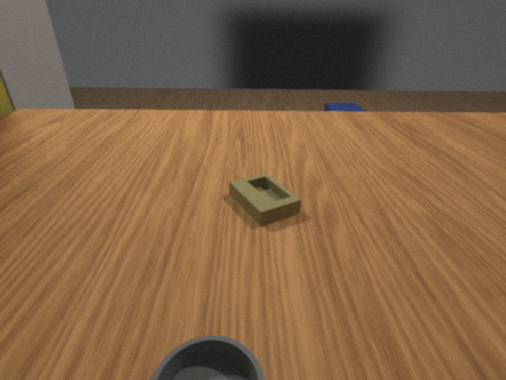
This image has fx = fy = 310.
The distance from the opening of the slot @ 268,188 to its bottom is 11 mm.
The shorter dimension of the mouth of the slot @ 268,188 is 24 mm.
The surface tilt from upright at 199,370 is 90°.
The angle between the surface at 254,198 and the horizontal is 1°.
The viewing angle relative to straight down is 60°.
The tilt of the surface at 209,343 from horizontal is 84°.
